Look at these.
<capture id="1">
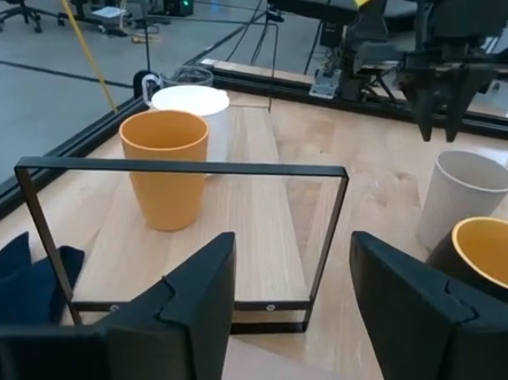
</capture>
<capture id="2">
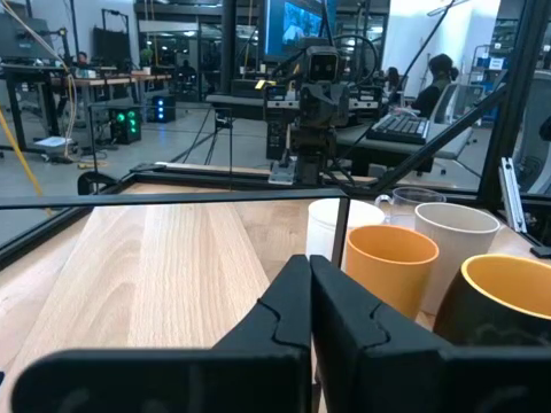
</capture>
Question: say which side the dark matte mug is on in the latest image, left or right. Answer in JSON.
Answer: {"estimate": "right"}

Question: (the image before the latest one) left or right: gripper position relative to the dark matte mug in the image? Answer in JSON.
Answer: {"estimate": "left"}

